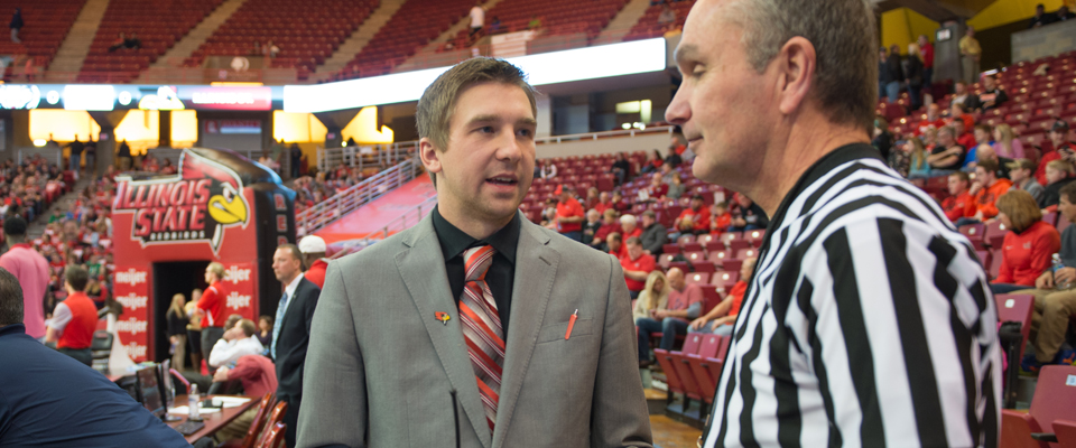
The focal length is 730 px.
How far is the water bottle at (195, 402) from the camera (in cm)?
426.6
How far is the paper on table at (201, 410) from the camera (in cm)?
451.6
